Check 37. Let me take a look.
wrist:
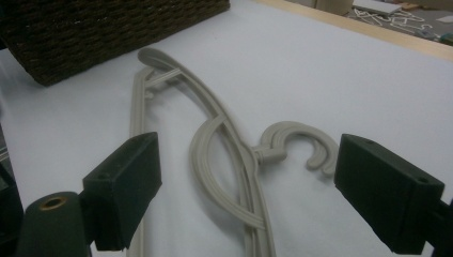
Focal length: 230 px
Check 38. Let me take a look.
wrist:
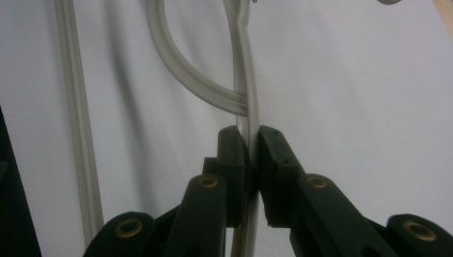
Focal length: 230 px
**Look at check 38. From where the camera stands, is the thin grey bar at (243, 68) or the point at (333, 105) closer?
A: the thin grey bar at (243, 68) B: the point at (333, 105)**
A

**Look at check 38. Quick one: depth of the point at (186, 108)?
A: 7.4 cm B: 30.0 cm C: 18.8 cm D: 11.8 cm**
C

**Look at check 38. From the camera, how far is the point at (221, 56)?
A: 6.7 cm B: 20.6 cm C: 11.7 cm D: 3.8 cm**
B

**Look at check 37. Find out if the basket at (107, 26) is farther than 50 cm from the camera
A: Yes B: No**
B

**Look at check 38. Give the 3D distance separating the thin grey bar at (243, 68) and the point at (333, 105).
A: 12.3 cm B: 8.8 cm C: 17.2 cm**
C

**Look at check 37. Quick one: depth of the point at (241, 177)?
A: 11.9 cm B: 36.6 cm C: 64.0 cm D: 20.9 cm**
D

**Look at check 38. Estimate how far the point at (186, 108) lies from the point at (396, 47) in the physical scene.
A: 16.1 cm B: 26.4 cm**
B

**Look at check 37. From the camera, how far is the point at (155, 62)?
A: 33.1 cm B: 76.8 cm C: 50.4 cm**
A

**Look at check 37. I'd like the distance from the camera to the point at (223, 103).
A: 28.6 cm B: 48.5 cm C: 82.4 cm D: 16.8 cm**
A

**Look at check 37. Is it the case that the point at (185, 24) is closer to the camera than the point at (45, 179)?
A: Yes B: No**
B

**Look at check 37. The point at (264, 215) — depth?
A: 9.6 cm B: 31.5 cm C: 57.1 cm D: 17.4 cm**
D

